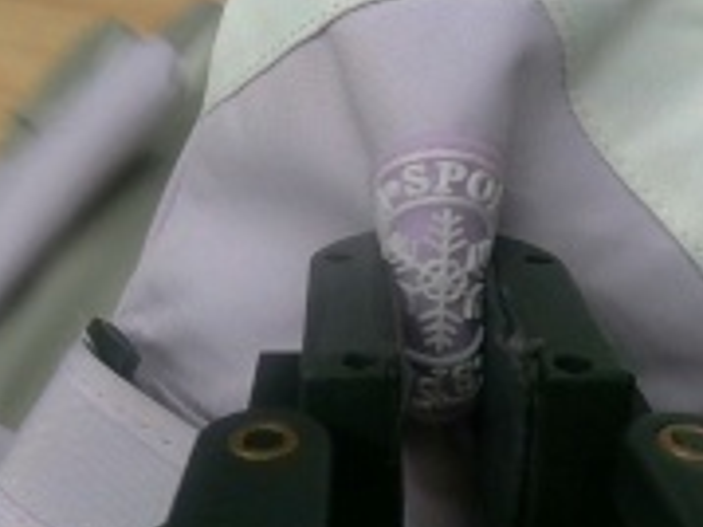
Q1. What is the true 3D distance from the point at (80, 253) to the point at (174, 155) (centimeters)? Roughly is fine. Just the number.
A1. 5

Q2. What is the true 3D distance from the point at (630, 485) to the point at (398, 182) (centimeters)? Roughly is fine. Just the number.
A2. 5

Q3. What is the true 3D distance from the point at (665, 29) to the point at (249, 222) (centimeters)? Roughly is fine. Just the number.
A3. 7

